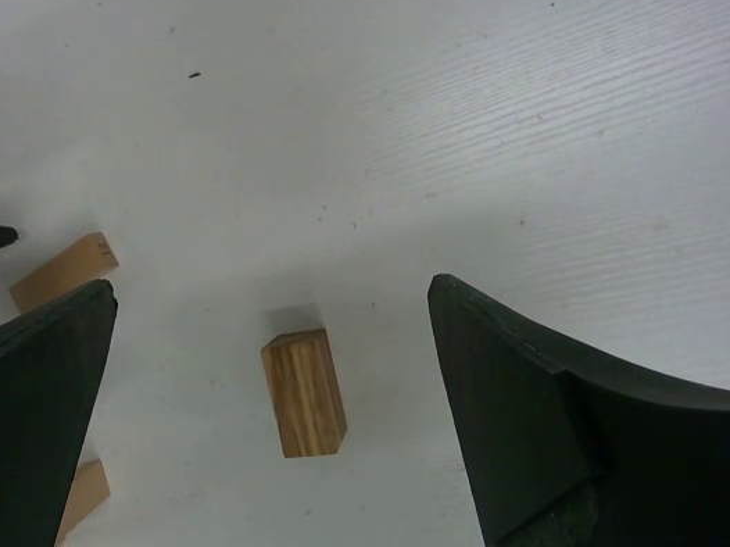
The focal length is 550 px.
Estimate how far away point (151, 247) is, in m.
0.338
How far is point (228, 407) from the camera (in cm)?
32.9
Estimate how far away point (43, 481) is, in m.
0.106
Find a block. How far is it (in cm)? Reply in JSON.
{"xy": [301, 374], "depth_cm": 28.3}
